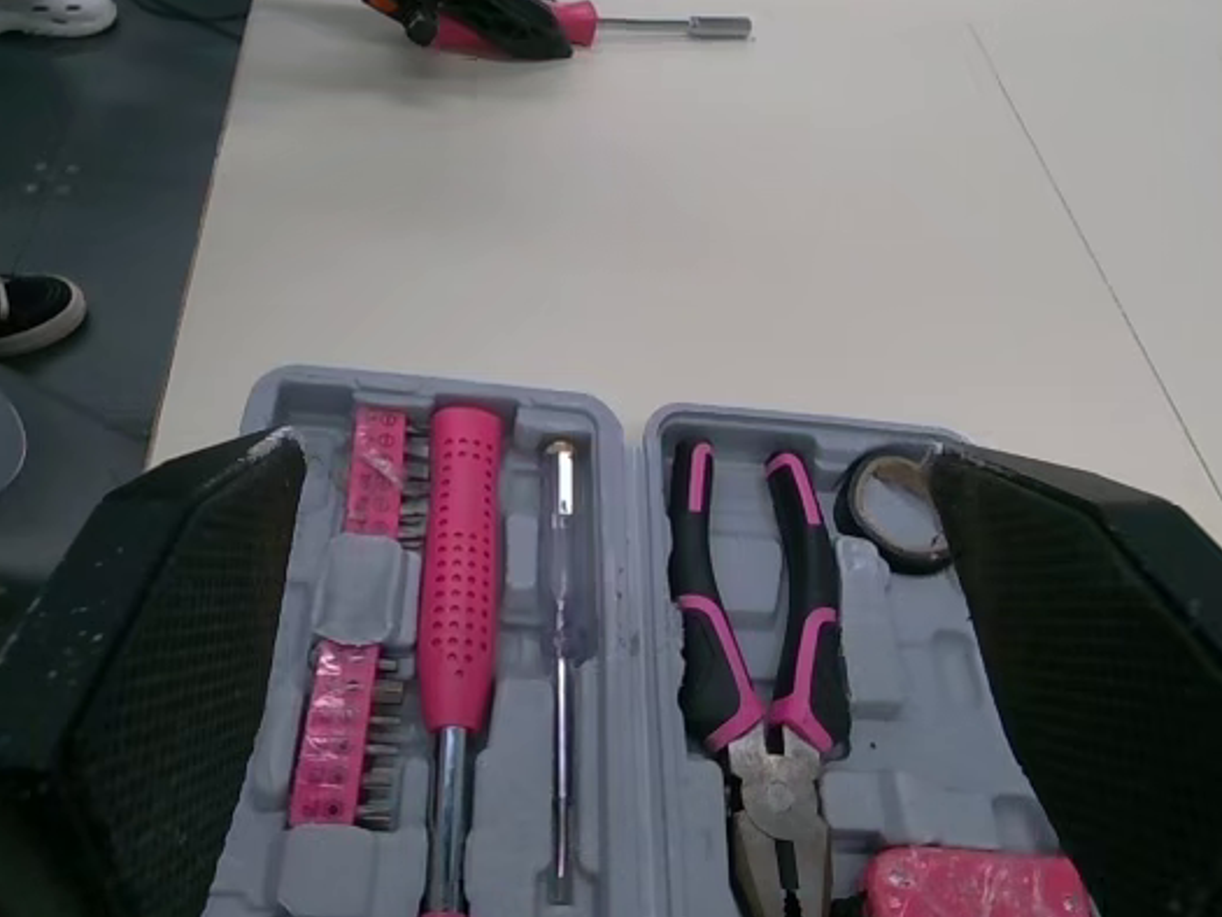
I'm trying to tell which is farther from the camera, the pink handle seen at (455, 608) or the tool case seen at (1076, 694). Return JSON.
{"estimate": "pink handle"}
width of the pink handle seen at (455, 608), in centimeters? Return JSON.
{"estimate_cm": 2.1}
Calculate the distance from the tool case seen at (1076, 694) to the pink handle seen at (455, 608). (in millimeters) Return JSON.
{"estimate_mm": 197}
